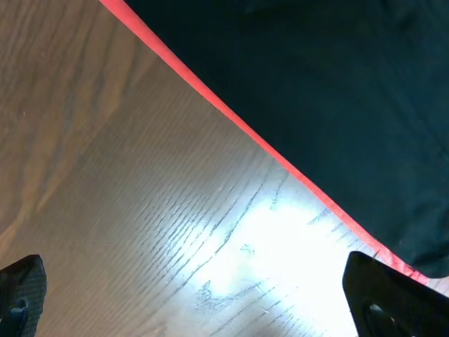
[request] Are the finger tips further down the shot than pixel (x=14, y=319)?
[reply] No
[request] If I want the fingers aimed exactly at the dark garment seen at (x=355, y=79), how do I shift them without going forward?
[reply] 0.141 metres right, then 0.032 metres up
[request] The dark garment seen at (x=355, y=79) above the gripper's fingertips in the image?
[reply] Yes
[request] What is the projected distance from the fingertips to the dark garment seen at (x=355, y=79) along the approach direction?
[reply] Approx. 0.199 metres
